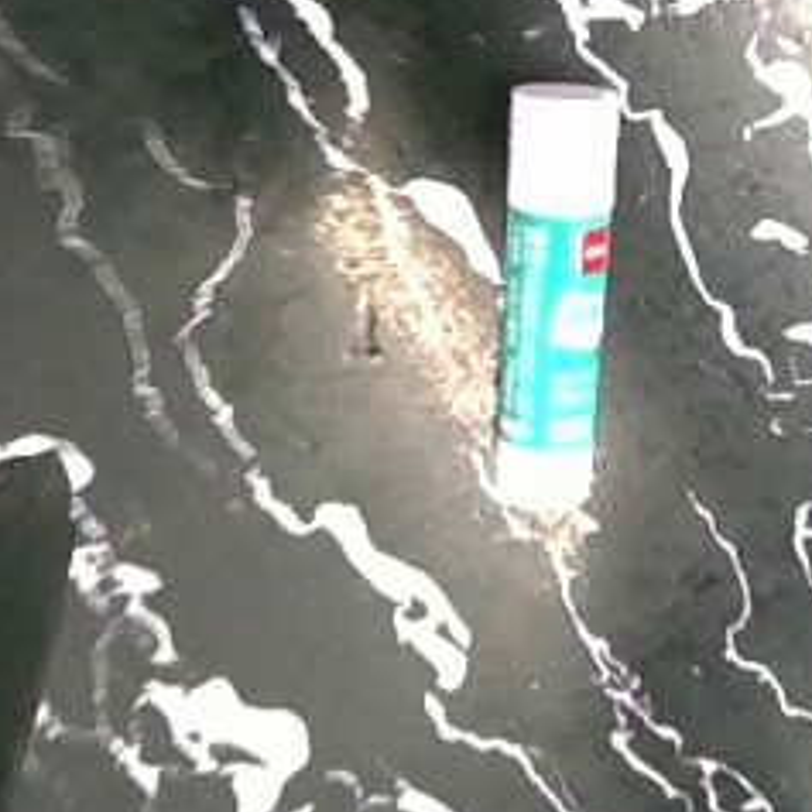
Grasp planning: width of the small translucent white cap near (560, 118) in centimetres? Leave out the unit.
1.9
What's the depth to the small translucent white cap near (560, 118) in centimetres? Leave out the unit.
24.0
